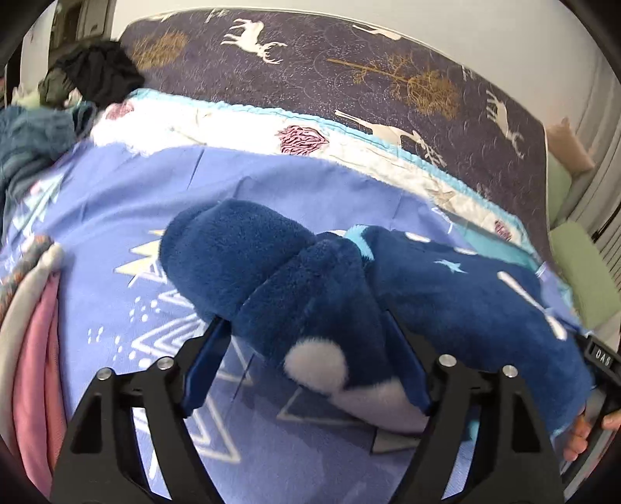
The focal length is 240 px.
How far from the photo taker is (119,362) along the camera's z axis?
0.10m

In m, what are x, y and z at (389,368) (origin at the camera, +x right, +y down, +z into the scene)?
(0.034, 0.049, 0.087)

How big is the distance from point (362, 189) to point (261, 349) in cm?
29.3

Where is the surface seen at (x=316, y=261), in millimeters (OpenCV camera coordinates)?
(4, 4, 96)

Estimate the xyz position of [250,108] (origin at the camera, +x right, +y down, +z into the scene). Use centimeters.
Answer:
(-10.9, -27.5, 39.0)

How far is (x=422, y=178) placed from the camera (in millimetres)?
390

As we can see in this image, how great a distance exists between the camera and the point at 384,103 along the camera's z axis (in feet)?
1.69

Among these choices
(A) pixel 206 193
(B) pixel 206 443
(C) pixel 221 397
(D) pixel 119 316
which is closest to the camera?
(B) pixel 206 443

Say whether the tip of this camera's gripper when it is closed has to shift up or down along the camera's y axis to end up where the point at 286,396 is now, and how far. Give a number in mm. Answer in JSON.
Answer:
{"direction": "down", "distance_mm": 45}

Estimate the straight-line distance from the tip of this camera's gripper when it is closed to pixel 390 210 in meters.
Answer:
0.26

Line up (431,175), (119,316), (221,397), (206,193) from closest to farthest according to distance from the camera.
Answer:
(221,397), (119,316), (206,193), (431,175)

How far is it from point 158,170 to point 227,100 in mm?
295

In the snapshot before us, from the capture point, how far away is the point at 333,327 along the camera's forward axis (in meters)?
0.09

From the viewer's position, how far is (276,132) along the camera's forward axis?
35.8cm

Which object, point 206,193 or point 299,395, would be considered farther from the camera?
point 206,193

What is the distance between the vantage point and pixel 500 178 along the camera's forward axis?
0.55 m

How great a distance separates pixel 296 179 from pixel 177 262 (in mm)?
235

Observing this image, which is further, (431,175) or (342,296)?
(431,175)

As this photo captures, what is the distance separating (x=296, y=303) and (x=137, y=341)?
0.386 ft

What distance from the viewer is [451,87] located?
546mm

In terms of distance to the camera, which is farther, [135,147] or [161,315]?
[135,147]

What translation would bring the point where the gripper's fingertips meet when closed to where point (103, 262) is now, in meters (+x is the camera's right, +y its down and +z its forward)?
(-0.200, -0.024, 0.040)

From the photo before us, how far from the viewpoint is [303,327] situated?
0.09 meters

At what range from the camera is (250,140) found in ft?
1.11

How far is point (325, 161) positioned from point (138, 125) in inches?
15.04

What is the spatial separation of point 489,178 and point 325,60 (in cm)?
59.2

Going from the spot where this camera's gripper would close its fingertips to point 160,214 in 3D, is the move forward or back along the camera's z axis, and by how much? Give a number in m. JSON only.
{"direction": "forward", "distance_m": 0.107}
